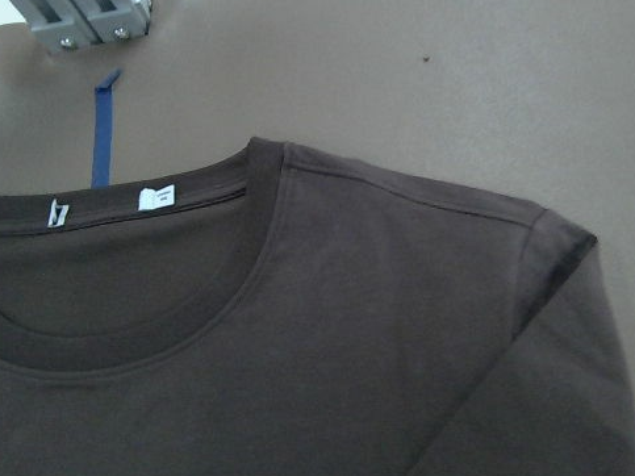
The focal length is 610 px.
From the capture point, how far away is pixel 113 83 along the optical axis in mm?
359

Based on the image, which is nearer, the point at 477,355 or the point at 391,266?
the point at 477,355

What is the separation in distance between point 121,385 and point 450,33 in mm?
253

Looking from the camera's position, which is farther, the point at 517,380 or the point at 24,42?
the point at 24,42

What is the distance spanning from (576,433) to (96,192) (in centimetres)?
26.4

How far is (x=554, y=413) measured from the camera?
0.851ft

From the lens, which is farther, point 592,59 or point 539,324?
point 592,59

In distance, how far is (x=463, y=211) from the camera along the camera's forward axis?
29.8 cm

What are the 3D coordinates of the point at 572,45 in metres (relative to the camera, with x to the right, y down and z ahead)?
(0.139, -0.105, 0.321)

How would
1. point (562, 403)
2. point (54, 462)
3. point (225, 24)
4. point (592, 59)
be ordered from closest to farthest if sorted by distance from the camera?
point (562, 403) < point (54, 462) < point (592, 59) < point (225, 24)

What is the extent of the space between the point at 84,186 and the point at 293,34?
0.479ft

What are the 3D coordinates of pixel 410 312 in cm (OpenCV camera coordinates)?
(4.4, 3.5, 28.5)

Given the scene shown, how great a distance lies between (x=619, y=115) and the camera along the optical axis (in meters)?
0.302

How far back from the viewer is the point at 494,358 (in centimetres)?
27.1

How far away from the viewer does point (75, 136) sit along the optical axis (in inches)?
13.81

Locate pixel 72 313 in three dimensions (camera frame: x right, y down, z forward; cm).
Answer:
(-12.2, 3.8, 31.2)

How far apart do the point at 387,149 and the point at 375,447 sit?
0.147 metres

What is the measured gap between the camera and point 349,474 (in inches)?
10.42

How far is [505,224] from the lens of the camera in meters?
0.291

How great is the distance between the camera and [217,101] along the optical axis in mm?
344

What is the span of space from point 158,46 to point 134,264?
136 millimetres

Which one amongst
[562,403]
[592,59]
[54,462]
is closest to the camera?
[562,403]

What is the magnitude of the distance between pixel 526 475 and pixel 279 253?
14.9cm
